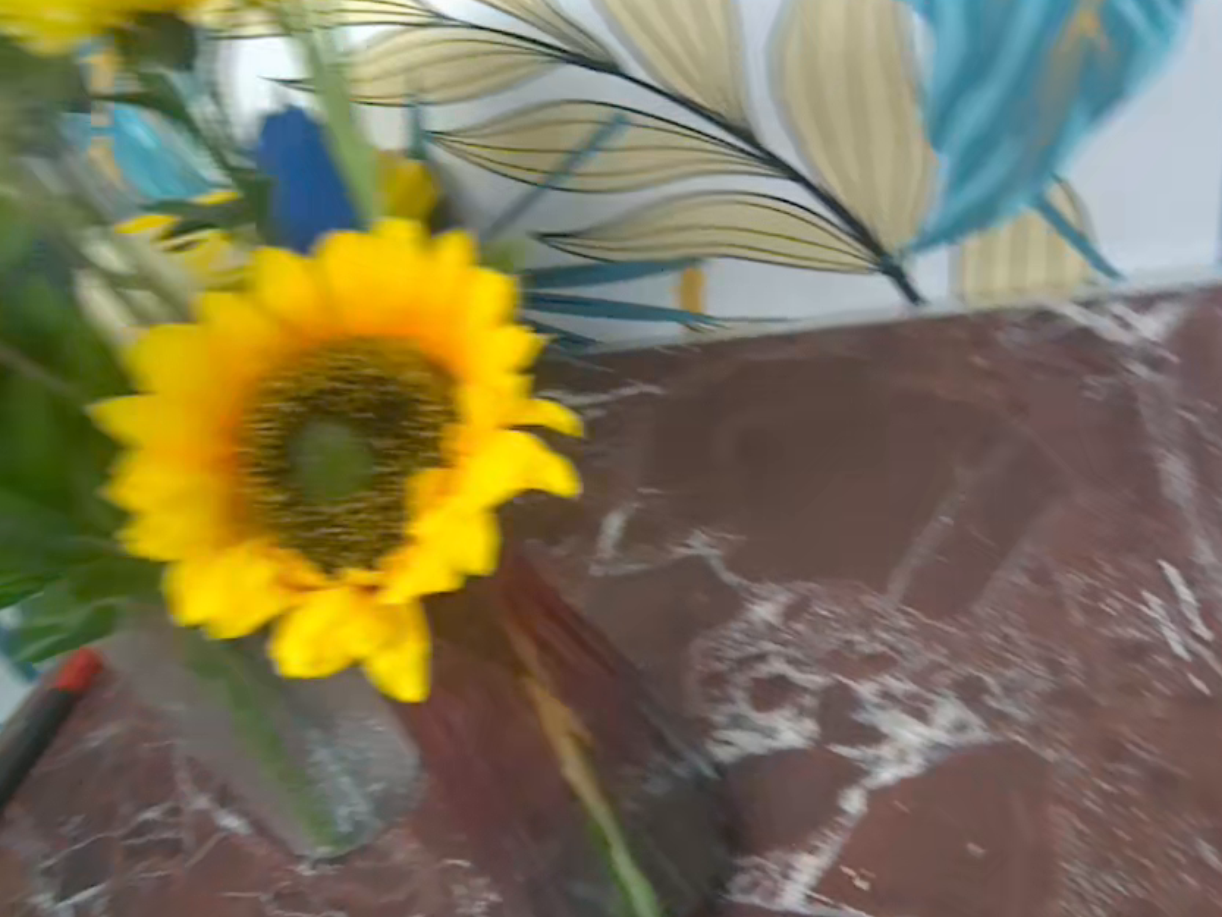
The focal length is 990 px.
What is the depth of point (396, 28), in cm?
66.1
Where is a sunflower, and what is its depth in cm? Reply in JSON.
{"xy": [319, 421], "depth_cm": 22.7}
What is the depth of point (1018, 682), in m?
0.413
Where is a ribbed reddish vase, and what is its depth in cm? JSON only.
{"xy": [572, 782], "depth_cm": 35.5}
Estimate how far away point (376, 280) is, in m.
0.227
